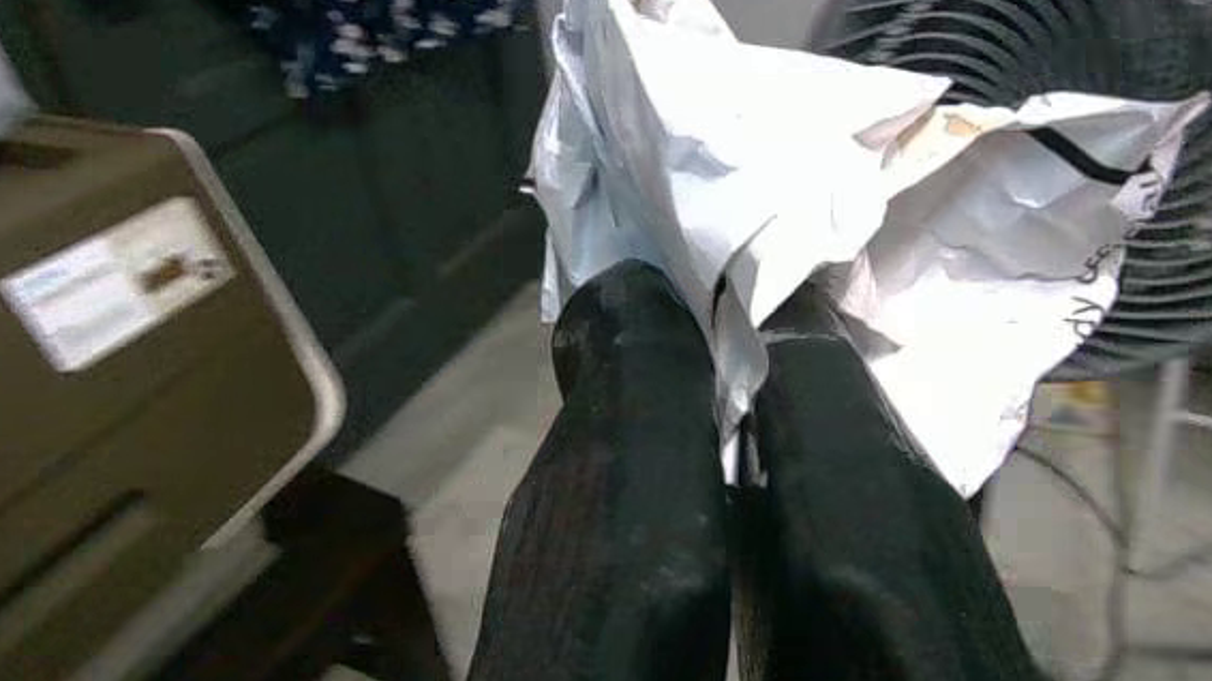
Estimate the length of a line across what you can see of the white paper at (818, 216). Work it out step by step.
Actual size ~ 7.5 cm
Edges: (540, 125), (1103, 310)
Size in pixels = sqrt((1103 - 540)**2 + (310 - 125)**2) = 593 px
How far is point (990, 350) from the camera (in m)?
0.10
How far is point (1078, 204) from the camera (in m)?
0.10
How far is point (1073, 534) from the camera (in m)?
1.04
